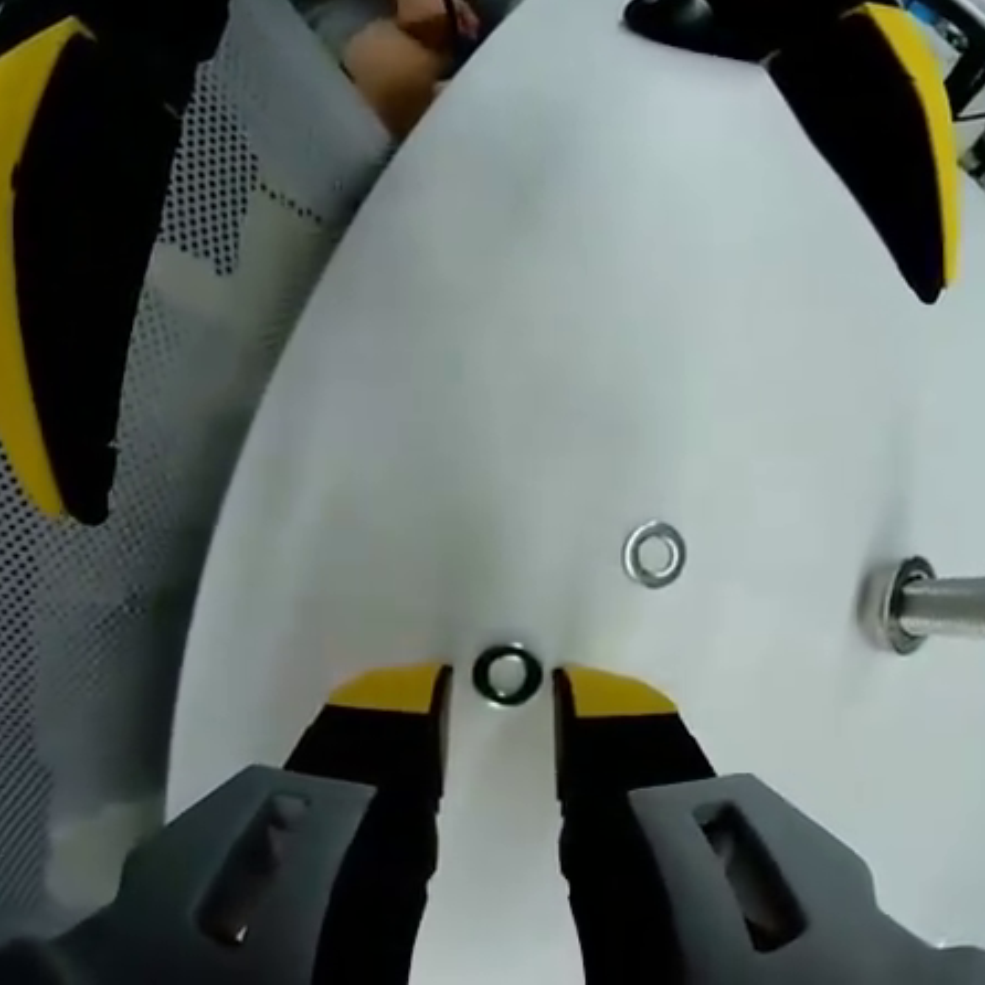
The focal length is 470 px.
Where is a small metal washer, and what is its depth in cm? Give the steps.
Position in the image: (654, 531)
Endpoints: (640, 581), (668, 525)
Size in pixels = sqrt((668 - 640)**2 + (581 - 525)**2) = 63 px
Physical size ~ 1.8 cm
Depth = focal length * physical size / size in pixels = 470 * 1.8 / 63 = 13.4 cm
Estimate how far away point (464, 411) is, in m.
0.138
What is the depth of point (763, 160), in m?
0.162
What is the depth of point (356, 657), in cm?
12.5
